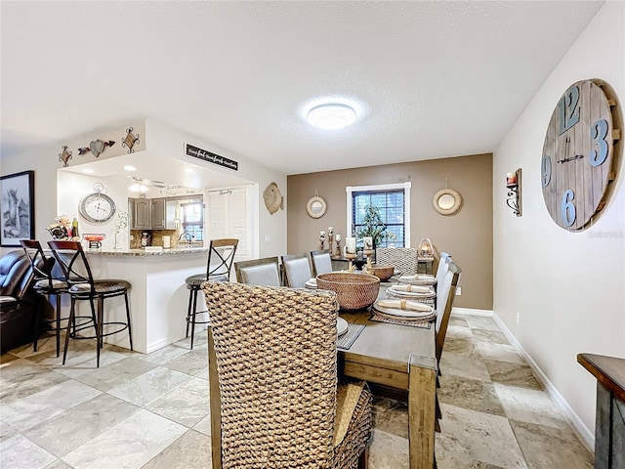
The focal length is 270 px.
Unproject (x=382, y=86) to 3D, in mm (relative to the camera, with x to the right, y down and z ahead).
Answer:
(568, -1204, 2172)

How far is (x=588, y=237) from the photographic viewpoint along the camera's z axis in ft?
5.14

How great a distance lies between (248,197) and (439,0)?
365cm

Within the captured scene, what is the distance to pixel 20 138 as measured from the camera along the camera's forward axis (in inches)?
130

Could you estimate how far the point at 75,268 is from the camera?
3.12 m

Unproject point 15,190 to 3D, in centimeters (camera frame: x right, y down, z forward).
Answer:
(-451, -67, 405)

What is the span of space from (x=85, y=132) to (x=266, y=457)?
382 cm

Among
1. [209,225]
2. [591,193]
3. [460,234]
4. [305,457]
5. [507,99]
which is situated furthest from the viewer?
[209,225]

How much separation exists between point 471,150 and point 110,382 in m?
4.87

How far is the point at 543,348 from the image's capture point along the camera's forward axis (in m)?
2.15

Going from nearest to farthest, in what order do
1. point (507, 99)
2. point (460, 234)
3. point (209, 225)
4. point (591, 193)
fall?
point (591, 193), point (507, 99), point (460, 234), point (209, 225)

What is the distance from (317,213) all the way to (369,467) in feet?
13.3

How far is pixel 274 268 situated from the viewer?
6.77ft

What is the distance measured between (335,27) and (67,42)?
1683 millimetres

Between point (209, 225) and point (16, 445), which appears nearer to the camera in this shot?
point (16, 445)

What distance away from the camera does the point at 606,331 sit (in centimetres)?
140

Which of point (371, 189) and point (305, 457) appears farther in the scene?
point (371, 189)

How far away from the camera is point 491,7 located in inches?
56.0

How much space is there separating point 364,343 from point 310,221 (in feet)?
13.7

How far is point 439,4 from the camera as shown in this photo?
1405mm

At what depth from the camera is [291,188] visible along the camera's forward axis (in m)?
5.40

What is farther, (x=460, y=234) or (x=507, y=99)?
(x=460, y=234)

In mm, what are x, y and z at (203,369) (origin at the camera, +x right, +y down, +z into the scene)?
(-961, 1193, 2354)
